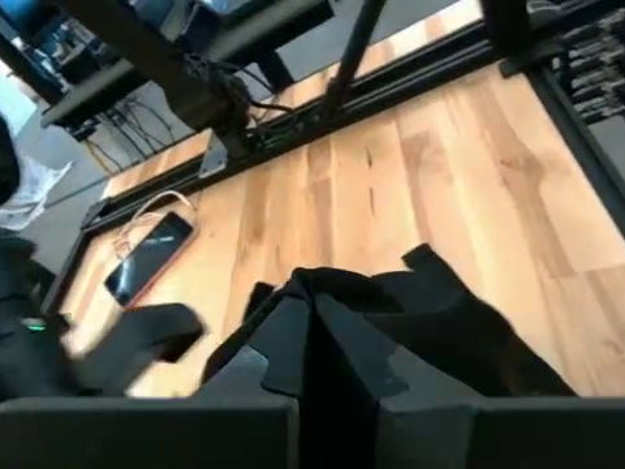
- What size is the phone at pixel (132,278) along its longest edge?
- ~14.8 cm.
